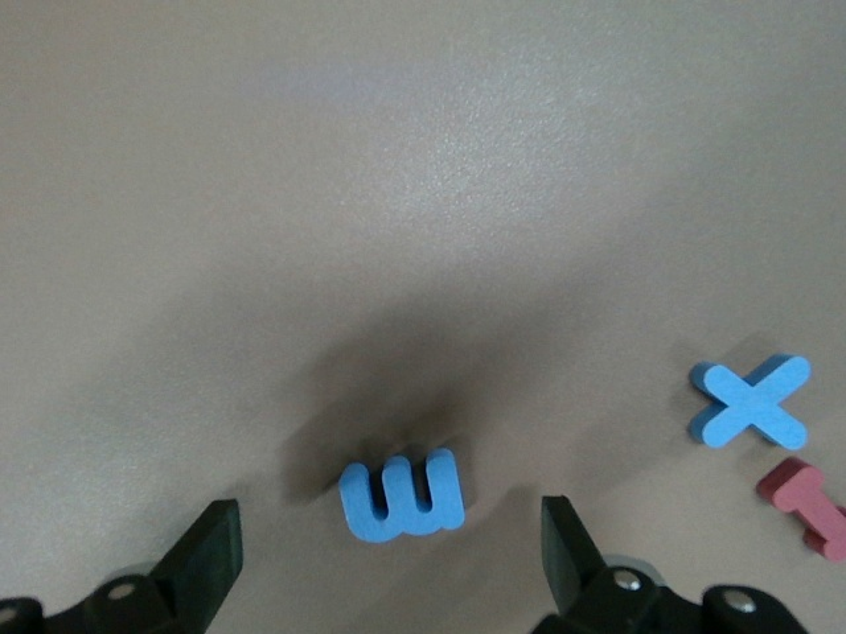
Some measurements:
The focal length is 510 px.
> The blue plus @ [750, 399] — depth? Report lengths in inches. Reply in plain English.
Looks like 6.0 inches.
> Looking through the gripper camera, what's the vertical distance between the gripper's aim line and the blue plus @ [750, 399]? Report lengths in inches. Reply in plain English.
You need 1.5 inches up.
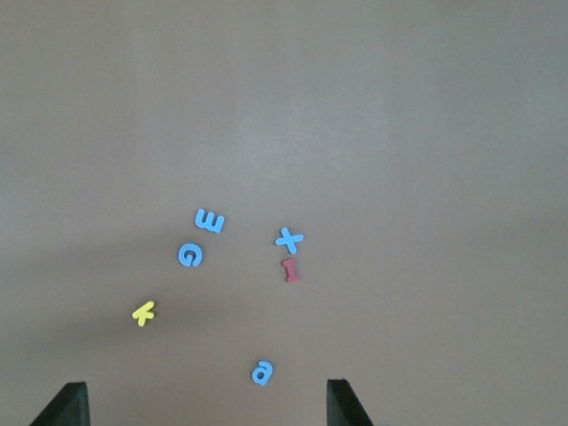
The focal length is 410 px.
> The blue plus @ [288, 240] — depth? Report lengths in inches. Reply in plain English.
Looks like 21.6 inches.
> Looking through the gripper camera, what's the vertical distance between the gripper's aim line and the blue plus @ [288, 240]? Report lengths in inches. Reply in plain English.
You need 0.5 inches up.
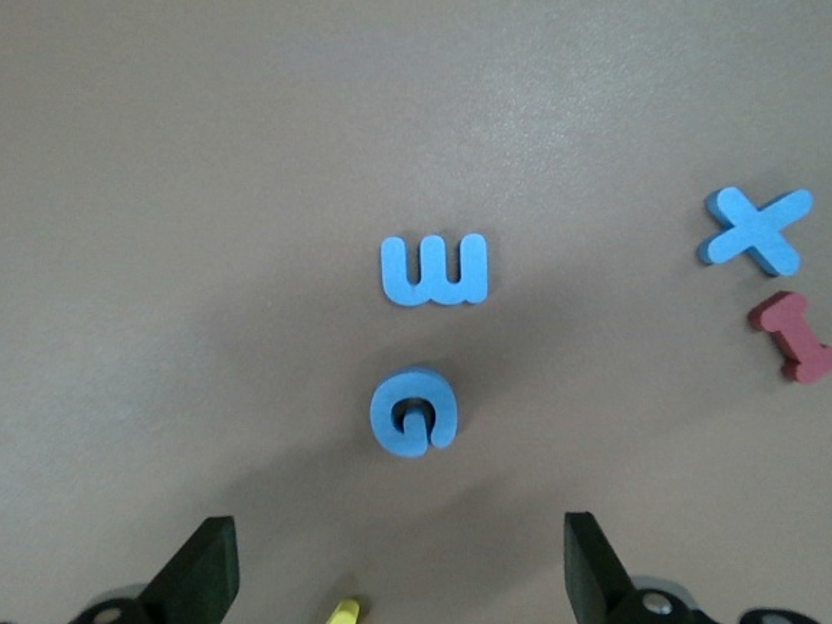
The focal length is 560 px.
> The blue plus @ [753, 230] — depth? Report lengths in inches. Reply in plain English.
Looks like 7.3 inches.
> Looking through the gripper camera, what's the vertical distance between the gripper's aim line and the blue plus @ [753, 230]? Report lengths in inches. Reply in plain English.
You need 3.4 inches up.
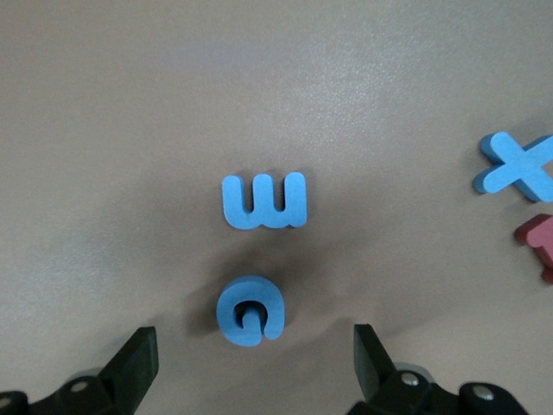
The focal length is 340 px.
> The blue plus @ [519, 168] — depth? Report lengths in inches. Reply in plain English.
Looks like 5.5 inches.
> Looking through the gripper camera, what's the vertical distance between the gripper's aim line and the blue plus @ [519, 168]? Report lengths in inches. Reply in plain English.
You need 3.1 inches up.
